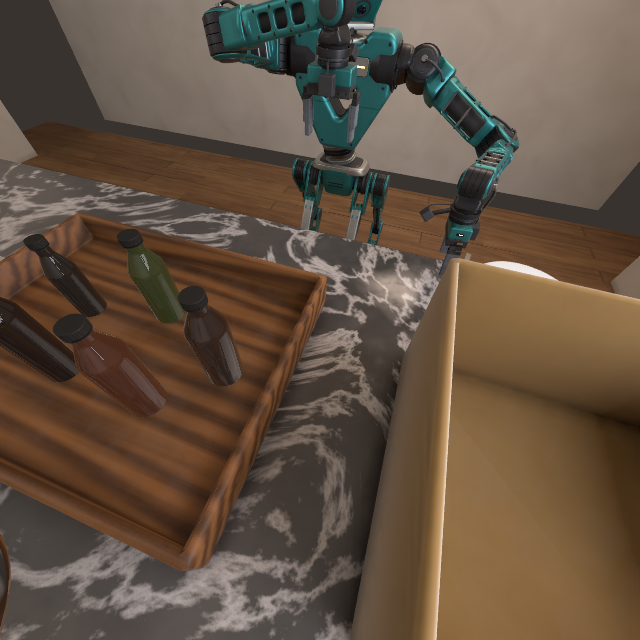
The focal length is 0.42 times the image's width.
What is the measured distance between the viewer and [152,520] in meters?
0.43

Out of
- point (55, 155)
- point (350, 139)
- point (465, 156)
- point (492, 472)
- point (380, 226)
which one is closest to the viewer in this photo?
point (492, 472)

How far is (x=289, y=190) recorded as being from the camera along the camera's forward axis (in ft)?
8.33

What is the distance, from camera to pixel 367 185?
113.0cm

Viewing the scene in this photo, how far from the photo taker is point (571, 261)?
80.81 inches

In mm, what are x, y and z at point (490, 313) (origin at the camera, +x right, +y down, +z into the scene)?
(274, -10, 468)

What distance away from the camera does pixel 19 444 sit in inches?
19.33

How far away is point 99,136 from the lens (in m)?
3.12

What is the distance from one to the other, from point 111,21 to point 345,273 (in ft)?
12.23

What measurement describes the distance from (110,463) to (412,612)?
49.2cm

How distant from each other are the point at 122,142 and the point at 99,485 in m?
3.75

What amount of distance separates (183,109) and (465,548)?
3.98m

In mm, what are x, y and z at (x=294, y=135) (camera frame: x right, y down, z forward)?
(-250, -1812, 2860)

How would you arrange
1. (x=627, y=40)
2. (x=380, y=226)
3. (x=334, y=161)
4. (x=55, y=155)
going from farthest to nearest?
(x=55, y=155), (x=627, y=40), (x=380, y=226), (x=334, y=161)

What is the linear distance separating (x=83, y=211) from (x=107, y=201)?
81mm

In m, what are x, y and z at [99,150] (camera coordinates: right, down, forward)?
(-2.201, -1.692, 2.907)

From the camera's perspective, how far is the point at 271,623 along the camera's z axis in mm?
382

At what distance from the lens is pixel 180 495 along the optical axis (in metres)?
0.45

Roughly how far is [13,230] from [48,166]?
2630 millimetres

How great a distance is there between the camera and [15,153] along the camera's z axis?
2.64m

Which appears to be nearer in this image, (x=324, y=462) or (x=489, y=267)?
(x=489, y=267)

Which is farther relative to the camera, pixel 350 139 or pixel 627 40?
pixel 627 40
